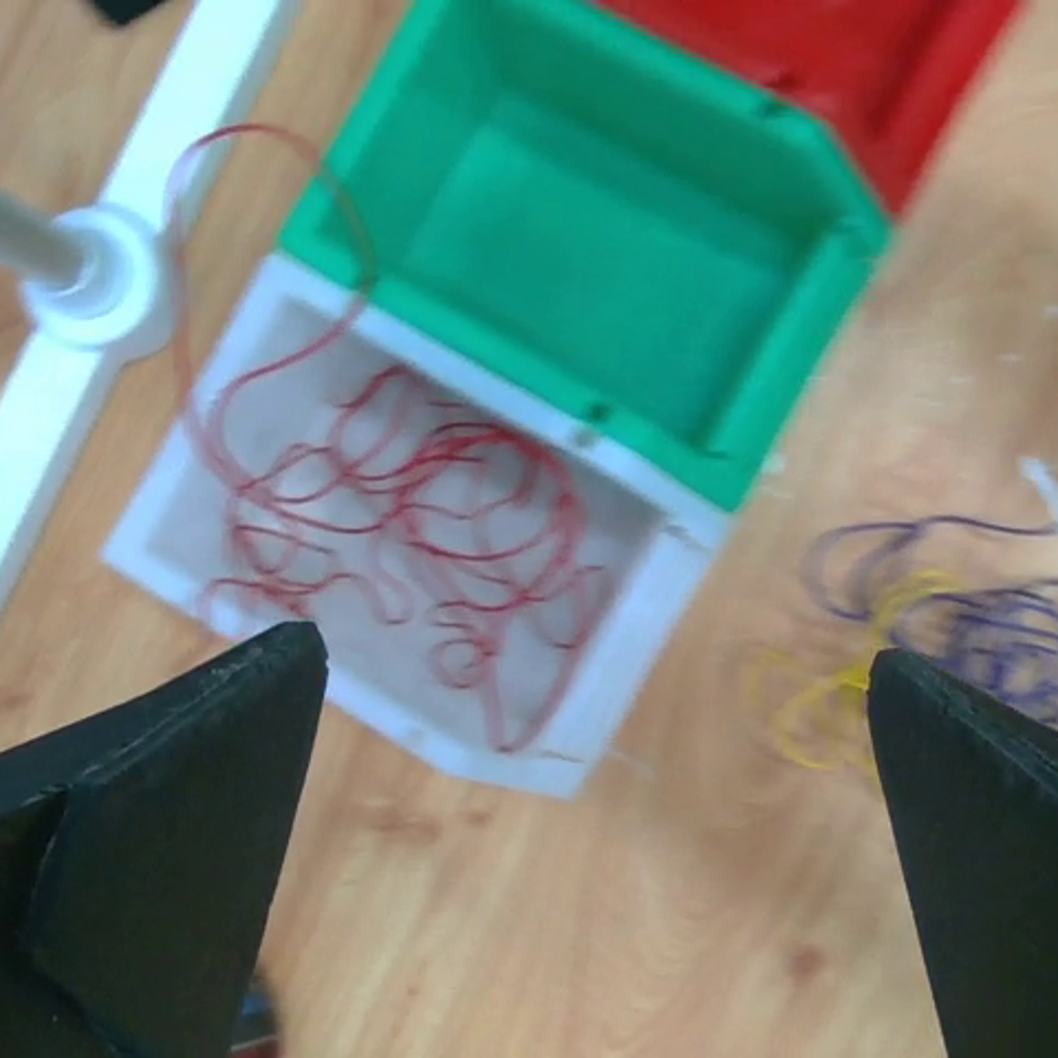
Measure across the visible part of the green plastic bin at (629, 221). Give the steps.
Actual span ≈ 17.8 cm
Edges: (369, 85), (825, 345)
Span in the image = √((825 − 369)² + (345 − 85)²) = 525 px
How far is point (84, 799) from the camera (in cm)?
8.2
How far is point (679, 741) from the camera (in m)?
0.378
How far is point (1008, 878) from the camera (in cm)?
9.7
